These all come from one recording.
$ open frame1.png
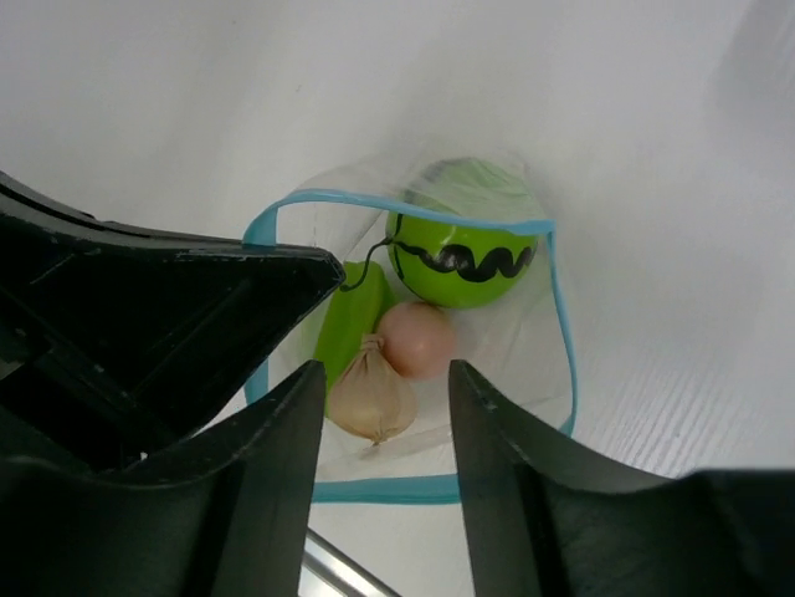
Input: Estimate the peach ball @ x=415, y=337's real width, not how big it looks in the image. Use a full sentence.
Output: A grasp on the peach ball @ x=415, y=337 requires a jaw opening of about 4.1 cm.
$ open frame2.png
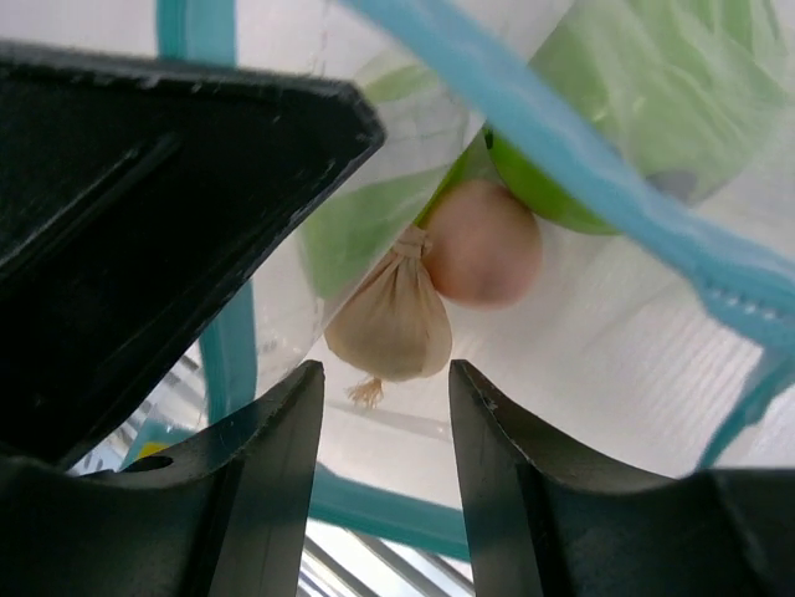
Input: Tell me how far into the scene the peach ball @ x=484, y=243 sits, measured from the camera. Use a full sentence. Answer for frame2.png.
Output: The depth at the peach ball @ x=484, y=243 is 18.8 cm.
